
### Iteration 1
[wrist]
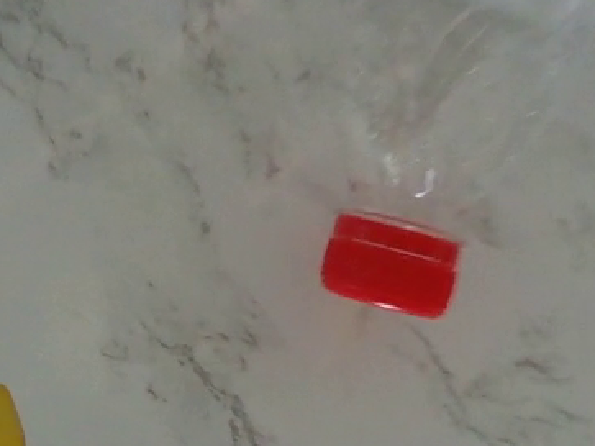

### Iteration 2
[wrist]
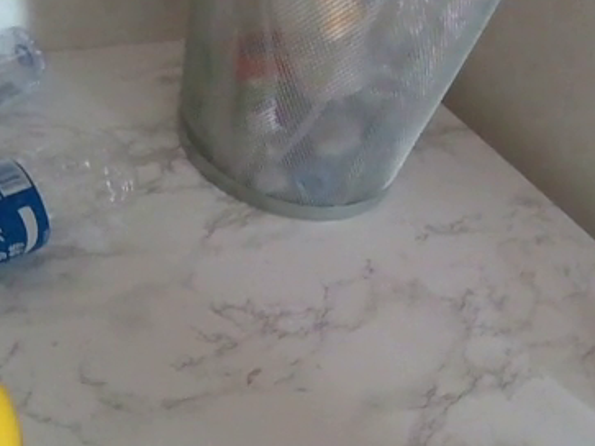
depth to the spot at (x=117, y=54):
25.7 inches
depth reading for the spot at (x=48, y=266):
17.7 inches
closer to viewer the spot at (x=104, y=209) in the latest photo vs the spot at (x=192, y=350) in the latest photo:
the spot at (x=192, y=350) in the latest photo
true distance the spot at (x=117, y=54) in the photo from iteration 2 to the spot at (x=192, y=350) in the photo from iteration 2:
13.9 inches
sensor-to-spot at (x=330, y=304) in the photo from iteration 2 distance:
19.5 inches
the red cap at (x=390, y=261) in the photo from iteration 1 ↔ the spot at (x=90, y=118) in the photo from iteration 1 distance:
3.3 inches
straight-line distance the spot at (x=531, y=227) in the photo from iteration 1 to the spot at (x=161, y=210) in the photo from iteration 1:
4.2 inches
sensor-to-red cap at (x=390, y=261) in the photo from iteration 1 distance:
5.6 inches
